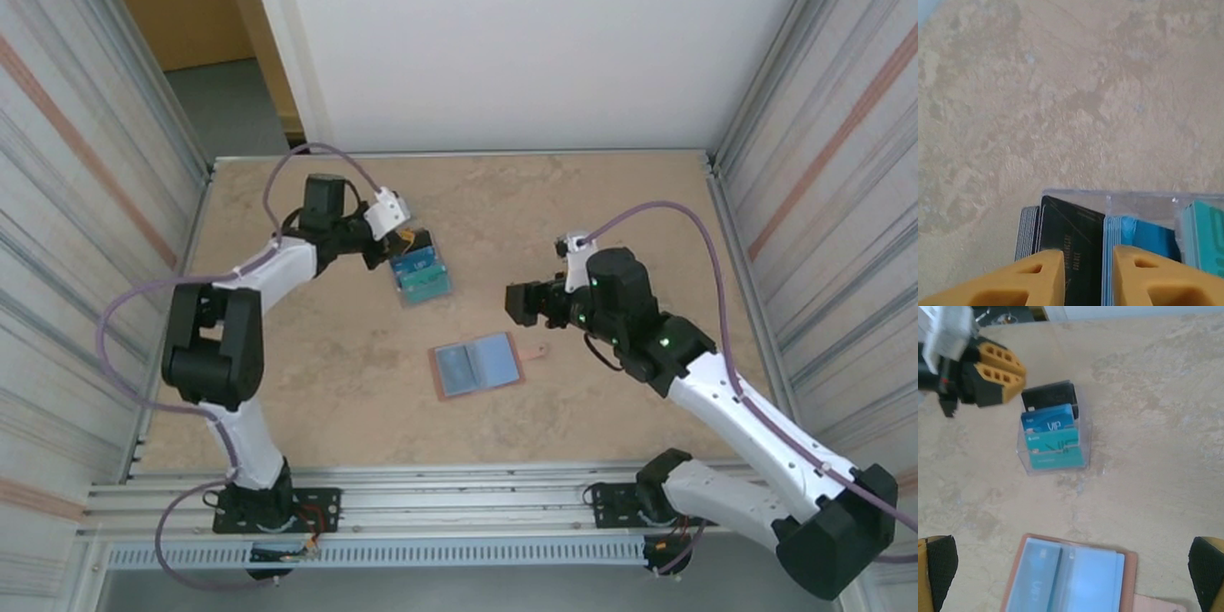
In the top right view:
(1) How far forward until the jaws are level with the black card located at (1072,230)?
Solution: 63 mm
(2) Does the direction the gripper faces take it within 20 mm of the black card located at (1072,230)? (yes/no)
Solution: no
